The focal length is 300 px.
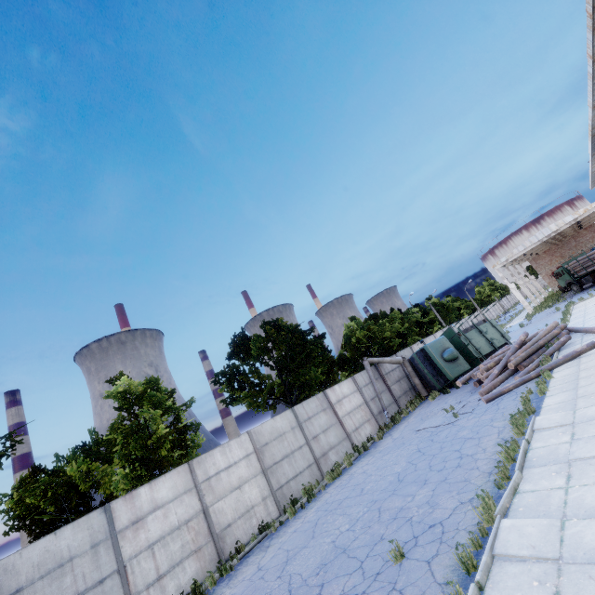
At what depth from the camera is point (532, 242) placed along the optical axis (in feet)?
129

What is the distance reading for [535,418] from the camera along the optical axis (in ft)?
30.2

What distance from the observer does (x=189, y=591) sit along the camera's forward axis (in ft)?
32.6

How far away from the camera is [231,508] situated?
1196 cm

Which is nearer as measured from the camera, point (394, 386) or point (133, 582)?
point (133, 582)

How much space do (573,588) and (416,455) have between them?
321 inches

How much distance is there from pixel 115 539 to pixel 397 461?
405 inches

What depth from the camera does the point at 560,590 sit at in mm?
4035

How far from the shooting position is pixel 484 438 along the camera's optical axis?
9969mm

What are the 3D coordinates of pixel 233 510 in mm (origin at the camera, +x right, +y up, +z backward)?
(-2557, -8567, -11945)

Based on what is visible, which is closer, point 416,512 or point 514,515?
point 514,515

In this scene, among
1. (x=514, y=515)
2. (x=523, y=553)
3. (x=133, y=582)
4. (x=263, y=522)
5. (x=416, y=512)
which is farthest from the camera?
(x=263, y=522)

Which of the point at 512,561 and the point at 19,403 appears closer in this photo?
the point at 512,561

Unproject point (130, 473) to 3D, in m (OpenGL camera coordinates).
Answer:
(-6.61, -6.98, -11.79)

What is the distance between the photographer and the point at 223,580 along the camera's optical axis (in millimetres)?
9617

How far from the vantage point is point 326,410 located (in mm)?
17531

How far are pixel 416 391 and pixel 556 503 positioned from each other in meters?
18.6

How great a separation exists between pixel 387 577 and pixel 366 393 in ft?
47.3

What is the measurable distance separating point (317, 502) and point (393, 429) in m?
7.22

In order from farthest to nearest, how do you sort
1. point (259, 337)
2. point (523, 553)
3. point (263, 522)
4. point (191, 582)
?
point (259, 337)
point (263, 522)
point (191, 582)
point (523, 553)

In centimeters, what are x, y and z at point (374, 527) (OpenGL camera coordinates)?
(208, -623, -805)

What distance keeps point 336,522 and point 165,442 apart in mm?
7007

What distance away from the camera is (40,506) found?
486 inches
